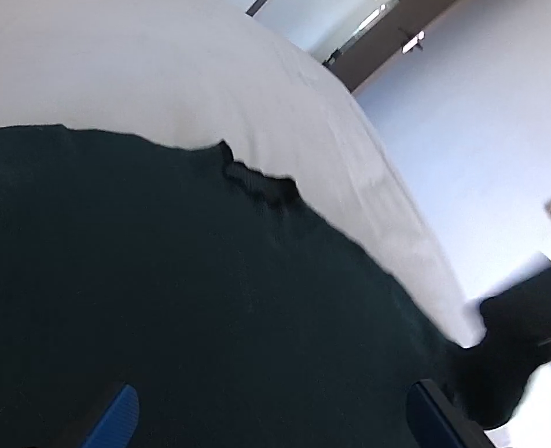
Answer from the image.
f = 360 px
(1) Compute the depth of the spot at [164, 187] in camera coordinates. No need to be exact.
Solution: ~10 inches
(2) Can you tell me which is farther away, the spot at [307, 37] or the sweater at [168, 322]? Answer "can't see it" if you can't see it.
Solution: the spot at [307, 37]
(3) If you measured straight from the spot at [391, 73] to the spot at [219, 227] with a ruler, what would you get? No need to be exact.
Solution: ~78 inches
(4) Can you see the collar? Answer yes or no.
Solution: yes
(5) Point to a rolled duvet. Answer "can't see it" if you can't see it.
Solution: can't see it
